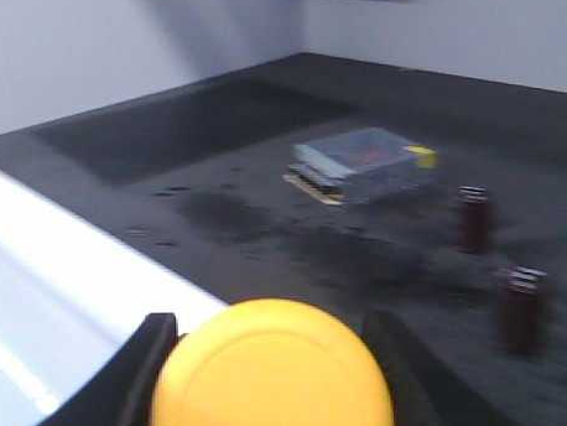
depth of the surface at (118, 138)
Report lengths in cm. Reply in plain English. The surface at (118, 138) has a depth from the camera of 82.8 cm.
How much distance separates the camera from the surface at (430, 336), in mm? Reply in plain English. The distance from the camera to the surface at (430, 336) is 438 mm.
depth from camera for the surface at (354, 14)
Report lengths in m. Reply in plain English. In camera coordinates, the surface at (354, 14) has a depth of 1.158 m.
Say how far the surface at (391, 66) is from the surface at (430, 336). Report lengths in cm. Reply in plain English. The straight-line distance between the surface at (391, 66) and the surface at (430, 336) is 78.5 cm.
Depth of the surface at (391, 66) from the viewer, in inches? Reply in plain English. The distance between the lens and the surface at (391, 66) is 44.5 in.
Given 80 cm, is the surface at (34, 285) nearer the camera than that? Yes
